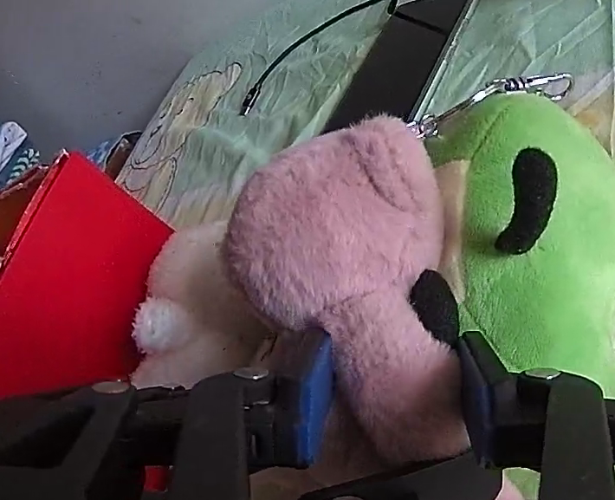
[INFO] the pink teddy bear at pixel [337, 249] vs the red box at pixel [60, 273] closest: The pink teddy bear.
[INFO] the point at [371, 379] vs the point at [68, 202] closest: The point at [371, 379].
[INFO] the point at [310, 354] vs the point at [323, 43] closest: The point at [310, 354].
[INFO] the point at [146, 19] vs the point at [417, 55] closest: The point at [417, 55].
